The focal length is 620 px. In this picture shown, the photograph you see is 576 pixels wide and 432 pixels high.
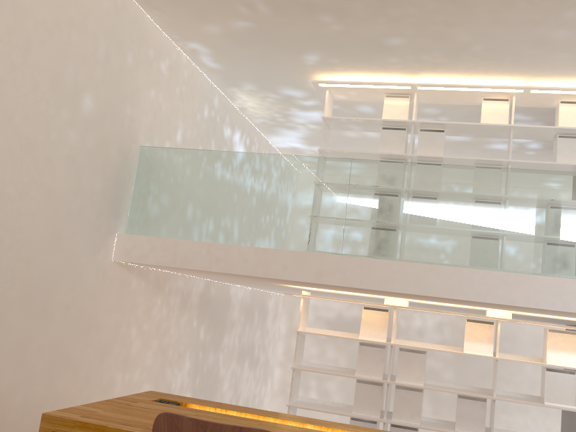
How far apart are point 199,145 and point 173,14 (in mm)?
1607

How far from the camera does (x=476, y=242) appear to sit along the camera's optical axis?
441 centimetres

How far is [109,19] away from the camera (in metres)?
4.66

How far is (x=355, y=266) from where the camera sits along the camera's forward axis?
4493 mm

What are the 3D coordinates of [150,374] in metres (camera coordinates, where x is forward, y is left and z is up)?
(5.82, 1.28, -1.48)

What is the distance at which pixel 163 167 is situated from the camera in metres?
5.15

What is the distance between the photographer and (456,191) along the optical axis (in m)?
4.51

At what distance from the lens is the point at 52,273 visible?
169 inches

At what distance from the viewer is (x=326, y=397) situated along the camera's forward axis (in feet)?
31.6

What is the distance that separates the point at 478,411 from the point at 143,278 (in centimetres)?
313

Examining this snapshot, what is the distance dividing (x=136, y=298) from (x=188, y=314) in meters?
1.18

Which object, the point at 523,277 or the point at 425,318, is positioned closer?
the point at 523,277

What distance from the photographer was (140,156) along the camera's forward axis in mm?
5222

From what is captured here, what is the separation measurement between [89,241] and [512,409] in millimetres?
6889

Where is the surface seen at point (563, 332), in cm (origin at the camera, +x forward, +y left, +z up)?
(544, -244, -103)

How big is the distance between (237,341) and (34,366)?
13.5 ft

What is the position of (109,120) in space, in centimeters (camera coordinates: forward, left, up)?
(478, 138, 74)

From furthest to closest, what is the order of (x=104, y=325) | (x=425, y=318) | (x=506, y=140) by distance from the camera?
(x=425, y=318) → (x=506, y=140) → (x=104, y=325)

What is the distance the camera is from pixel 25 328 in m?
4.06

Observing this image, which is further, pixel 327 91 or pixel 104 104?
pixel 327 91

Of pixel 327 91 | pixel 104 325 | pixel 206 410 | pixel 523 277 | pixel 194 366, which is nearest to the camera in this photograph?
pixel 206 410

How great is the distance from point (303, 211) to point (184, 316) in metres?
2.31

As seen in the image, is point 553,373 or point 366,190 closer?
point 366,190
